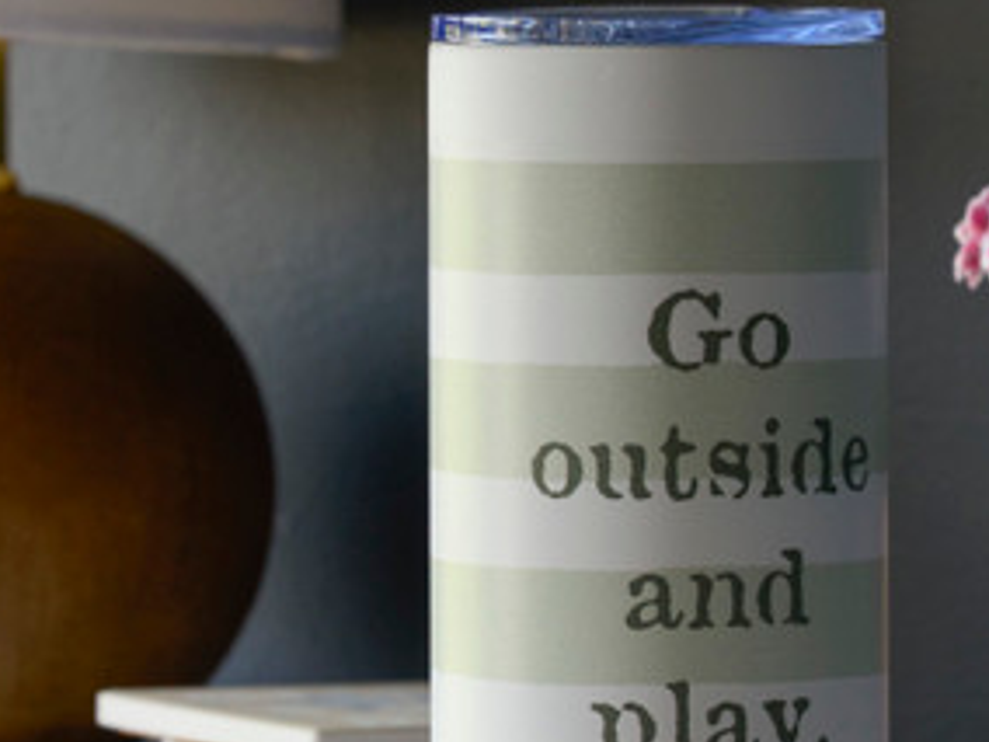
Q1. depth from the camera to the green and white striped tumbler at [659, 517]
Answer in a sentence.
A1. The camera's distance to the green and white striped tumbler at [659, 517] comes out to 785 mm.

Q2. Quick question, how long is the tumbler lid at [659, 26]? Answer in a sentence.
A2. The true length of the tumbler lid at [659, 26], not its pixel size, is 76 mm.

